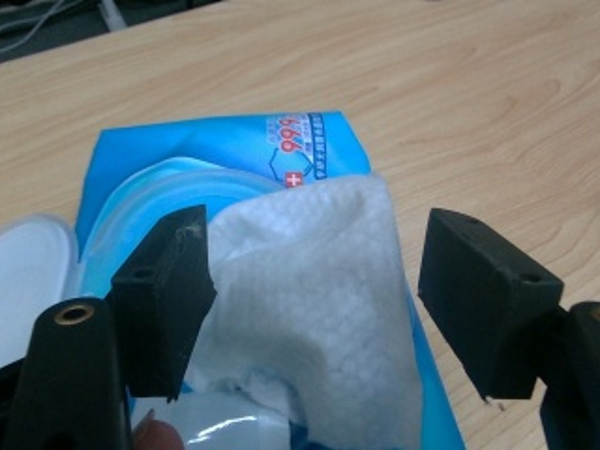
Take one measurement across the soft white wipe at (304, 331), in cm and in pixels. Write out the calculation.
True size ≈ 5.9 cm
Endpoints: (304, 188), (304, 422)
Size in the image = 422 − 188 = 234 px
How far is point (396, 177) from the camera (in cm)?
24.4
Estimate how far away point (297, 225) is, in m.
0.101
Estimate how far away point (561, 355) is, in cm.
6.7
